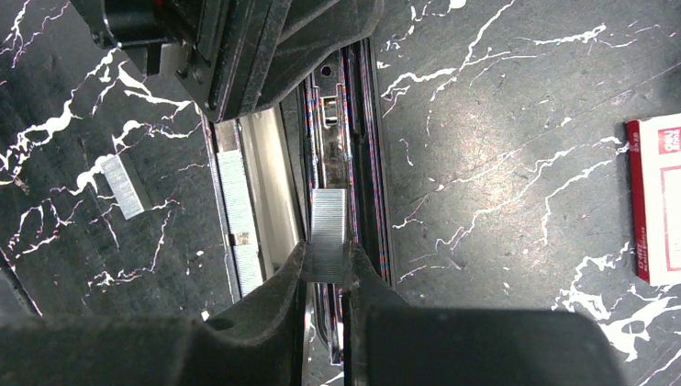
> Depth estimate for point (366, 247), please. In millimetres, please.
It's about 180 millimetres away.
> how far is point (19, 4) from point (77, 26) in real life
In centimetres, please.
I'd say 3.5 centimetres.
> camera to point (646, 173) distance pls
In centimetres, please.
15.4 centimetres.
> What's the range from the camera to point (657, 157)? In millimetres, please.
About 152 millimetres.
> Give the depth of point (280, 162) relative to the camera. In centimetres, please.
The camera is 18.9 centimetres from point (280, 162).
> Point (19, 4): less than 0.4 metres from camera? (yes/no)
Yes.
